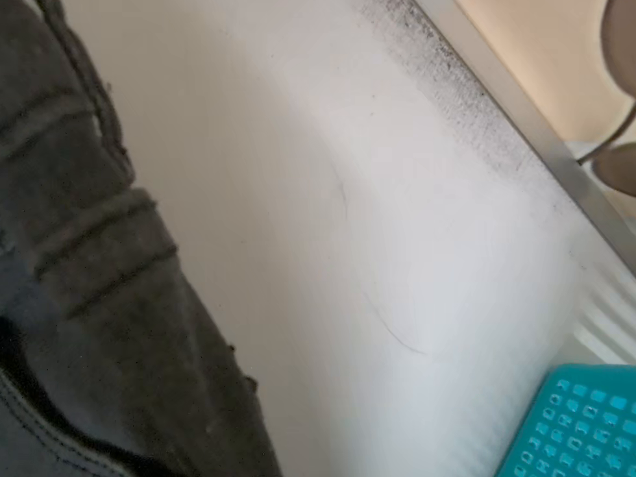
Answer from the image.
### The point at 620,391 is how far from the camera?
about 28 centimeters

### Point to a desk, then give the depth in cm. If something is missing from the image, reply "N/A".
319,178, 24 centimeters

